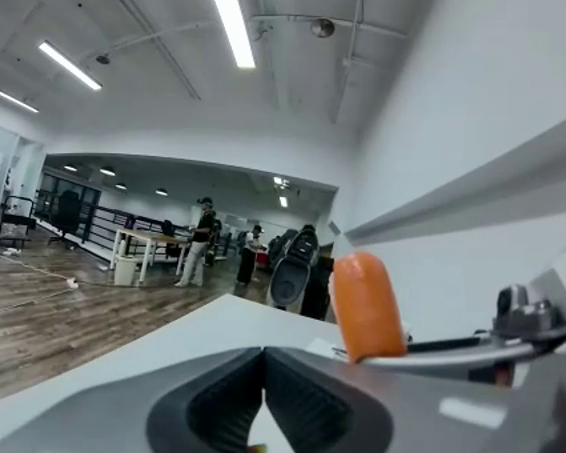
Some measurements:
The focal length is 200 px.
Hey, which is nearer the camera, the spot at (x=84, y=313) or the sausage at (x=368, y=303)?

The sausage at (x=368, y=303).

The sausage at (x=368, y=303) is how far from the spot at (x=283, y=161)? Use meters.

2.83 meters.

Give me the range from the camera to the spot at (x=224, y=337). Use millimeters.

503 millimeters.

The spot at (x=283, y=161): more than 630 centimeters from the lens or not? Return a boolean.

False

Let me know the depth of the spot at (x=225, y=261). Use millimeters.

4675 millimeters.

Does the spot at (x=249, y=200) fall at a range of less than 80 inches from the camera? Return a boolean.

False

